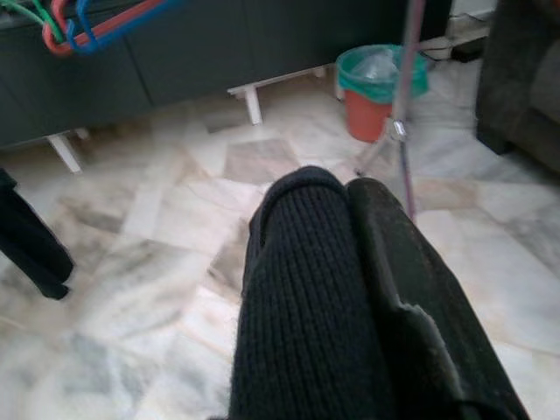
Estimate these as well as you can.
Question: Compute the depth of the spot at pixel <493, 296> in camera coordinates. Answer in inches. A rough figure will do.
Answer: 34 in

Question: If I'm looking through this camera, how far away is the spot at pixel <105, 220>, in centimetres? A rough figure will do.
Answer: 122 cm

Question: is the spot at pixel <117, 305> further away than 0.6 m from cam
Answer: yes

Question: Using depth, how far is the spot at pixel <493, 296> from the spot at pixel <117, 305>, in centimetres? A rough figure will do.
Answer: 97 cm

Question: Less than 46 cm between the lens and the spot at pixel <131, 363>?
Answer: no

